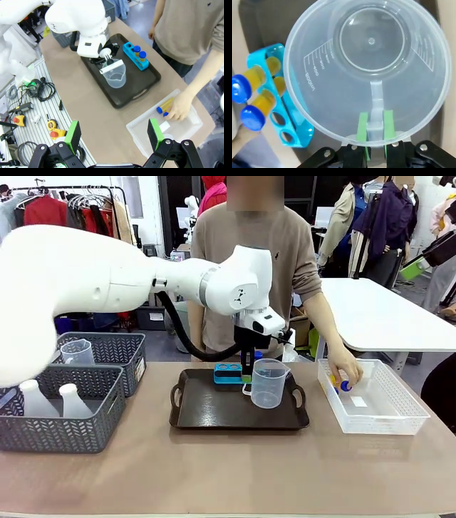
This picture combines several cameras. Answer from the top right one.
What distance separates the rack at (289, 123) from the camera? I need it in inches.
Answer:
That's 10.3 in.
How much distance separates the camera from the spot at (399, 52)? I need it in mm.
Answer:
Roughly 197 mm.
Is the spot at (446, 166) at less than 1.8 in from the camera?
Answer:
No.
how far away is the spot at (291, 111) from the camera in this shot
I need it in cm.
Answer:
About 27.3 cm.
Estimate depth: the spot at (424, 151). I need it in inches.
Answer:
Depth: 3.6 in.
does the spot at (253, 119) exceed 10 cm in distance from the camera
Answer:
Yes.
